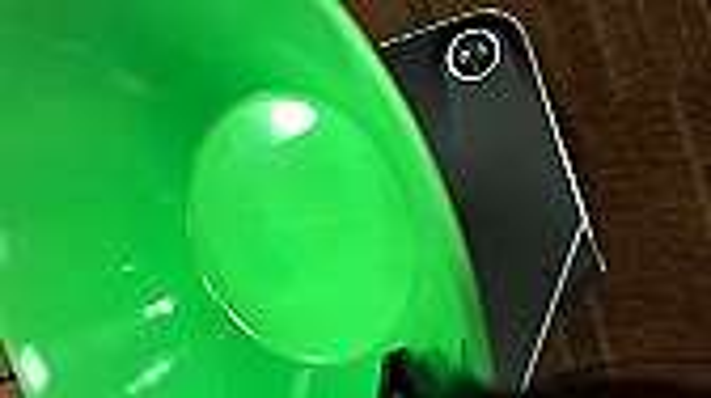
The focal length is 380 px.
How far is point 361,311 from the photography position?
15.9 centimetres

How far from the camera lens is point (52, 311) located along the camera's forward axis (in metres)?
0.162

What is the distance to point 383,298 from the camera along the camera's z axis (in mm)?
154

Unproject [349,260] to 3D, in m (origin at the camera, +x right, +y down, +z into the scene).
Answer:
(-0.002, 0.025, 0.158)

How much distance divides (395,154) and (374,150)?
0.050 meters

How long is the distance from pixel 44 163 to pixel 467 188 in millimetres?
362

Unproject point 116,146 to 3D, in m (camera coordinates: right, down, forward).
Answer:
(-0.101, -0.023, 0.163)

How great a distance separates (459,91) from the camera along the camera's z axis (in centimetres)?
42.5

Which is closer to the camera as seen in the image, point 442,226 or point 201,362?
point 442,226

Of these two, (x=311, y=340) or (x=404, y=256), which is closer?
(x=404, y=256)

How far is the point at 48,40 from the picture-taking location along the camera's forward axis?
135mm

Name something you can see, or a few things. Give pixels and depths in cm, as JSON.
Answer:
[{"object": "green bowl", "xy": [217, 201], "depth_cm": 17.2}]

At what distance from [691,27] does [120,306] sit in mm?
674

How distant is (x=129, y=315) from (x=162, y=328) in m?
0.016

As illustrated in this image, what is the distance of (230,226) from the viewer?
172 millimetres

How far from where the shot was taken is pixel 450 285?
9.6 cm

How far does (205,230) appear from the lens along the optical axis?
17.7 centimetres

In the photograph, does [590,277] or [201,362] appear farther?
[590,277]
